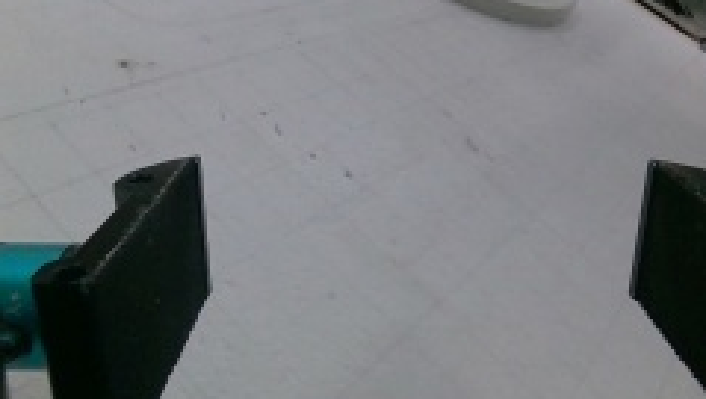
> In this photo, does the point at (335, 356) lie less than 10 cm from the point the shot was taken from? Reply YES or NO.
NO
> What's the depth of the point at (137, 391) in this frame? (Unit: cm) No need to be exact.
It's roughly 8 cm from the lens.
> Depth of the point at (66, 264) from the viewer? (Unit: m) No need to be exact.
Its depth is about 0.07 m.
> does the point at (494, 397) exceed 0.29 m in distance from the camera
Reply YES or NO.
NO
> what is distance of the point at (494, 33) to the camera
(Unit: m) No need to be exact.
The point at (494, 33) sits about 0.39 m away.
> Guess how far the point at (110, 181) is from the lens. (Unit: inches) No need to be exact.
It's 7 in away.
